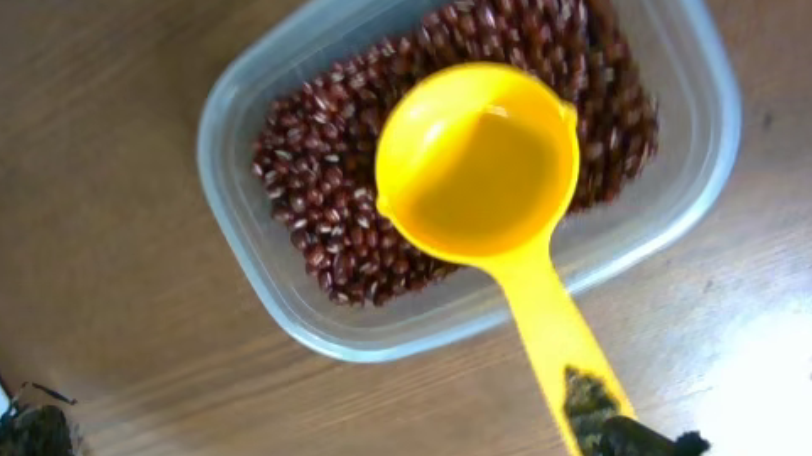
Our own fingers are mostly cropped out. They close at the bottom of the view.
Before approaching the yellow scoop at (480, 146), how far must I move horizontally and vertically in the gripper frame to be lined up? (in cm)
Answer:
right by 4.9 centimetres, up by 2.1 centimetres
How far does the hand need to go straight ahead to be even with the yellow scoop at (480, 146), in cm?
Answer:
11.5 centimetres
